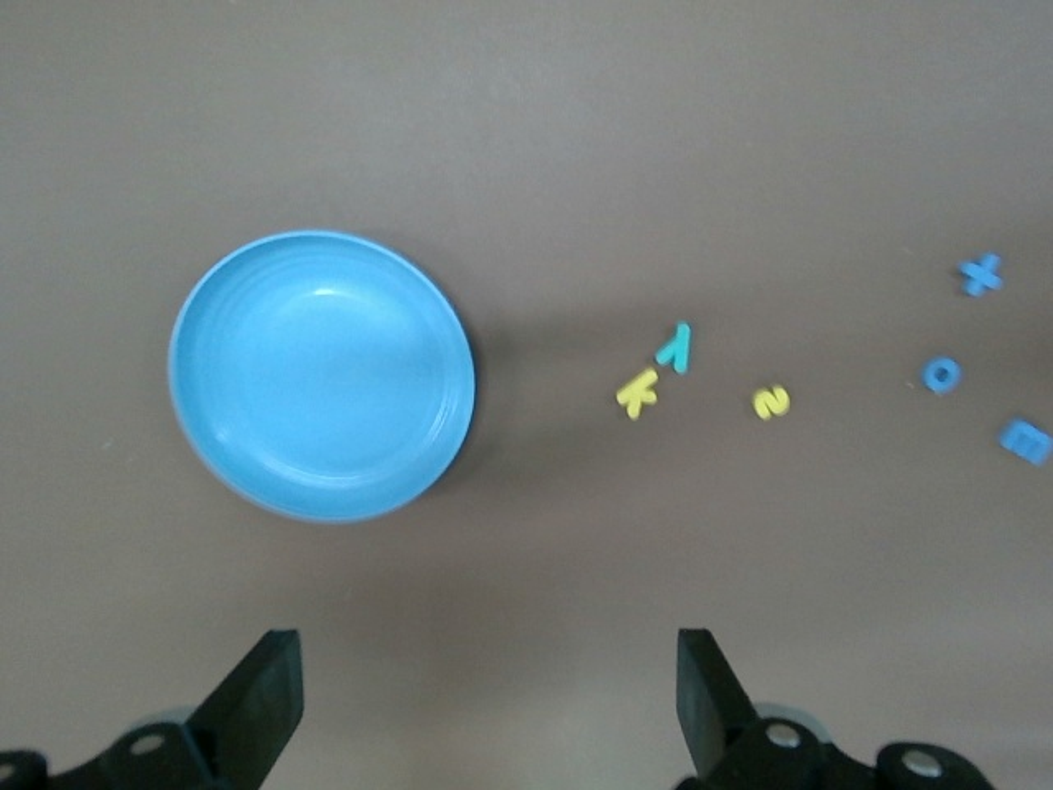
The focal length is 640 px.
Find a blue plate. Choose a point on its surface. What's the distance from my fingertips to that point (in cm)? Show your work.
Where the fingertips would meet: pixel (491, 643), depth ≈ 16.4 cm
Blue plate: pixel (323, 374), depth ≈ 43.8 cm
Forward = object depth - fingertip depth = 43.8 - 16.4 = 27.4 cm
Right of the fingertips ≈ -13.3 cm
Down from the fingertips ≈ -8.1 cm
Distance = √(forward² + right² + down²) = √(27.4² + (-13.3)² + (-8.1)²) = 31.5 cm
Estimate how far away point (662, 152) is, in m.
0.42
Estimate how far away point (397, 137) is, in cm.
40.5
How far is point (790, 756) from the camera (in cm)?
9.9
